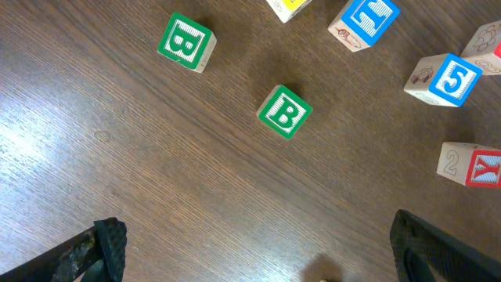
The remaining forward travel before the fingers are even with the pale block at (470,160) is 0.099 m.
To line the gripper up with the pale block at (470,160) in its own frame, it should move 0.172 m right and 0.028 m down.
